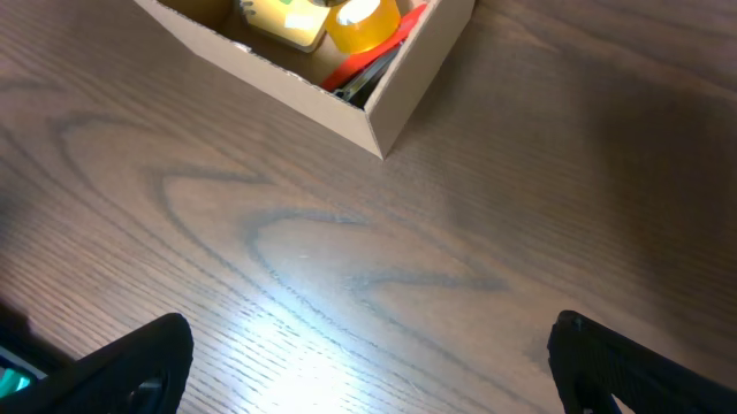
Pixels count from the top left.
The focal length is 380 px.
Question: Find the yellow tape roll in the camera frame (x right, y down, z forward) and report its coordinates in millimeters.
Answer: (-2, -126, 259)

